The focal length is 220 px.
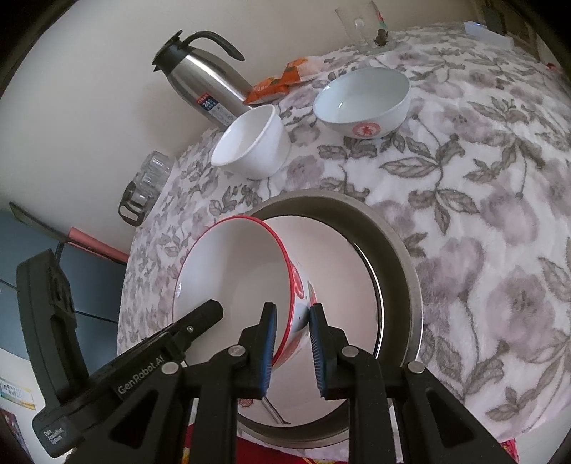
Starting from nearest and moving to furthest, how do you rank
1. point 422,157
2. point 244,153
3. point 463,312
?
point 463,312
point 422,157
point 244,153

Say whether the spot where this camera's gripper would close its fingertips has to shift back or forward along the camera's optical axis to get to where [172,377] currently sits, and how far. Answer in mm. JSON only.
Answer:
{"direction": "back", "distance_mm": 72}

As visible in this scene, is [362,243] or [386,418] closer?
[386,418]

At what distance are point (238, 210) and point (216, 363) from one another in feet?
0.875

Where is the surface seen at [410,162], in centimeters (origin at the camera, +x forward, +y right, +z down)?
(18.0, 11.9, -8.8)

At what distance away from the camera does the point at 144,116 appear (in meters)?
0.498

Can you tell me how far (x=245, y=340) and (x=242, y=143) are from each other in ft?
1.055

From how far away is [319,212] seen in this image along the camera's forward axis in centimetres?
19.0

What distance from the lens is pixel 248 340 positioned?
85mm

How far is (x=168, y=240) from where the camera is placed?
1.416 feet

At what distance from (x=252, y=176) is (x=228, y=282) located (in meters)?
0.178

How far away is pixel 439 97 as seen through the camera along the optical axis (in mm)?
173

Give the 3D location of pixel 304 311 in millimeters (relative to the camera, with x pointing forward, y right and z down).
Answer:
(112, 8, 31)

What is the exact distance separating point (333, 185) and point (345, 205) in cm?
6.3

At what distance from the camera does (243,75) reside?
1.434 ft

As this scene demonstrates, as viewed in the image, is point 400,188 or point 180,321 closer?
point 180,321

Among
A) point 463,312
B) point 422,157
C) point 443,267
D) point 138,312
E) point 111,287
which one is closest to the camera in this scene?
point 463,312

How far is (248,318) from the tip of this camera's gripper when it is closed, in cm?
4.9

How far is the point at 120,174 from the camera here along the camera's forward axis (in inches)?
27.47

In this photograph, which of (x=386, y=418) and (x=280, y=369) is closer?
(x=386, y=418)

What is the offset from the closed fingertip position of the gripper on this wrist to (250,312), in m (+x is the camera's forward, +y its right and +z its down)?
(0.034, -0.032, 0.011)

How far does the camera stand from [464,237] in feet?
0.440

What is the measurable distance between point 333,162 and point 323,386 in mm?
230

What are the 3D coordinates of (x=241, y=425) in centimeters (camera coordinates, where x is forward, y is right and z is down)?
(15.4, -4.5, 16.2)

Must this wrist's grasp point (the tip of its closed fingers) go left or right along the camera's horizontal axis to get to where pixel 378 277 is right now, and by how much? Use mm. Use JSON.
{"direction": "right", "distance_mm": 59}

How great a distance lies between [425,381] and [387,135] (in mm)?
240

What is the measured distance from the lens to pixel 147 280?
0.450 m
